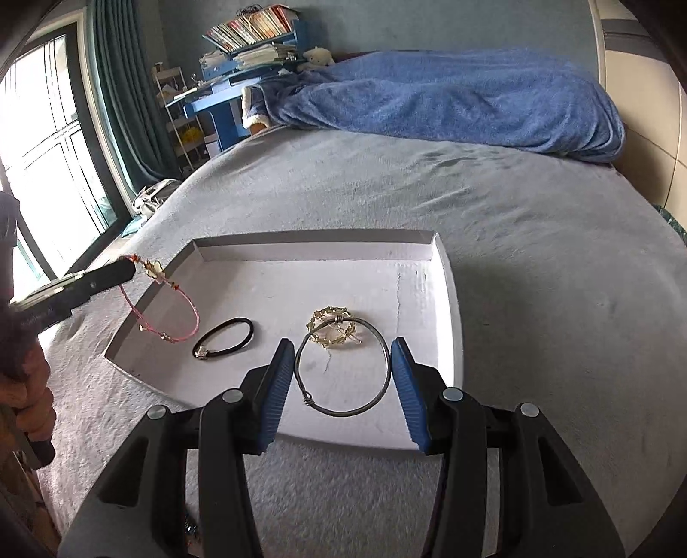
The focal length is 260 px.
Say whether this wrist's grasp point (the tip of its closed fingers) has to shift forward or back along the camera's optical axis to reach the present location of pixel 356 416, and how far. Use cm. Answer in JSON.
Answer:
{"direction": "forward", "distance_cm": 2.9}

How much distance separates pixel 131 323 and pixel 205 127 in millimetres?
2134

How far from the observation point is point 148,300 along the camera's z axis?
23.5cm

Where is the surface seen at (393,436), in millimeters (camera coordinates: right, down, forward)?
(33, 98, 144)

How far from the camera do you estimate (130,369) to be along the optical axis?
196 mm

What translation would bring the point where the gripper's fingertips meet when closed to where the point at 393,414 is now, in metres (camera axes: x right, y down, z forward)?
(0.034, 0.050, 0.026)

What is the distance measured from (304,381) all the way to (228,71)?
191.4 centimetres

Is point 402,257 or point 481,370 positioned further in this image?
point 402,257

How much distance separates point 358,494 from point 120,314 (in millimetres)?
354

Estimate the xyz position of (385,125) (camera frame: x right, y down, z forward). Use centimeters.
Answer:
(14.3, -49.6, 73.0)

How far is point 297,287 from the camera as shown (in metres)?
0.26

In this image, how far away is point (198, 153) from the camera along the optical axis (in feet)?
5.79

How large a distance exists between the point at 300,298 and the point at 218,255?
14.0cm

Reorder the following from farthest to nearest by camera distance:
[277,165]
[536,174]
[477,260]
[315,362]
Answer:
1. [277,165]
2. [536,174]
3. [477,260]
4. [315,362]

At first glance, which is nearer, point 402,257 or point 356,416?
point 356,416

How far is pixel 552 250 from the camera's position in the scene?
0.815 feet

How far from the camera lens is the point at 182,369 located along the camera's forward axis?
0.20 m

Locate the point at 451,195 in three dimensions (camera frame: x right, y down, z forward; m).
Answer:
(0.169, -0.131, 0.365)

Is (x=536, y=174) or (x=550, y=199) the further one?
(x=536, y=174)

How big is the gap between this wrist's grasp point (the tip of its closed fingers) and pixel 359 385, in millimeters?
59

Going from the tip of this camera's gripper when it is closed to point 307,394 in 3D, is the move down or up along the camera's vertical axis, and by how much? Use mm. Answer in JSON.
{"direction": "down", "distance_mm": 43}

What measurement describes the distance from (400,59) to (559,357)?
1.11m

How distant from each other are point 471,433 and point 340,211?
343mm

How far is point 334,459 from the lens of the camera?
13.9 cm

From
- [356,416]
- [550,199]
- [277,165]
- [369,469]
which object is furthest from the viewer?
[277,165]

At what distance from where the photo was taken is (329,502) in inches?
4.63

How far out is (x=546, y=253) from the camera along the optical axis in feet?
0.81
